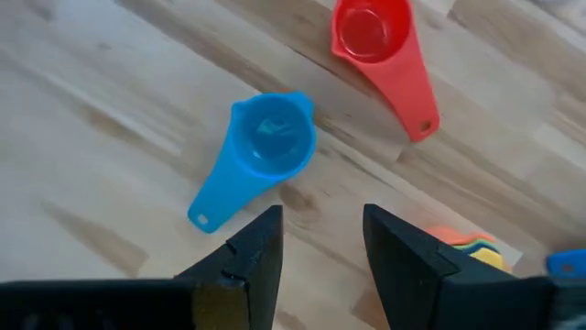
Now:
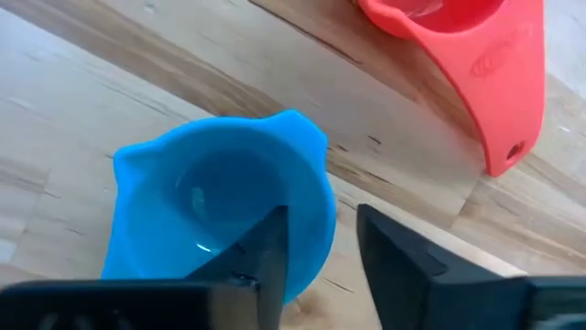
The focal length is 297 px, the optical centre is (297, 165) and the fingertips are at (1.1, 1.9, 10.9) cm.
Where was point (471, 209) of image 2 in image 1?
[404, 158]
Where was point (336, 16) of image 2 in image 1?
[327, 54]
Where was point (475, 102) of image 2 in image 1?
[392, 99]
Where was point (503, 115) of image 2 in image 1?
[409, 105]
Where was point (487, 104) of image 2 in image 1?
[398, 99]
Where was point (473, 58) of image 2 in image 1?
[387, 76]
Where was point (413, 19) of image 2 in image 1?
[354, 57]
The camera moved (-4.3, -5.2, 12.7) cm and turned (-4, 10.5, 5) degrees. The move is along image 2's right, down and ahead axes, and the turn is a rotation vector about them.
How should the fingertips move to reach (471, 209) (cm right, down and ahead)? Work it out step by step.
Match in image 1: (404, 158)
Lens distortion: small
Without the rotation = (404, 158) rotated by (4, -10.5, -5) degrees = (344, 131)
Disparity in x = 344 - 471 = -127 px
Pixels from centre = 344 - 297 = 47 px
Depth = (focal length * move right - pixels from centre * move ahead) / disparity = (297 * (-4.3) - 47 * 12.7) / (-127) = (-1277.1 - 596.9) / (-127) = -1874 / (-127) = 14.8 cm
Right of the camera = (x - centre x) * depth / focal length = (471 - 297) * 14.8 / 297 = 8.7 cm
Down from the camera = (y - centre y) * depth / focal length = (209 - 165) * 14.8 / 297 = 2.2 cm
From the fingertips = (right, down, depth) - fingertips = (8.7, 2.2, 14.8) - (1.1, 1.9, 10.9) = (7.6, 0.3, 3.9) cm
Would closing now pinch that exact spot? no
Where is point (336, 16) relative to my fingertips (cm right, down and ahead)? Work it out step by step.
Match in image 1: (327, 54)
Lens distortion: small
Without the rotation = (327, 54) rotated by (4, -10.5, -5) degrees = (262, 30)
Disparity in x = 262 - 336 = -74 px
Pixels from centre = 262 - 297 = -35 px
Depth = (focal length * move right - pixels from centre * move ahead) / disparity = (297 * (-4.3) - (-35) * 12.7) / (-74) = (-1277.1 - (-444.5)) / (-74) = -832.6 / (-74) = 11.3 cm
Right of the camera = (x - centre x) * depth / focal length = (336 - 297) * 11.3 / 297 = 1.5 cm
Down from the camera = (y - centre y) * depth / focal length = (16 - 165) * 11.3 / 297 = -5.7 cm
From the fingertips = (right, down, depth) - fingertips = (1.5, -5.7, 11.3) - (1.1, 1.9, 10.9) = (0.4, -7.6, 0.4) cm
Would closing now pinch that exact spot? no
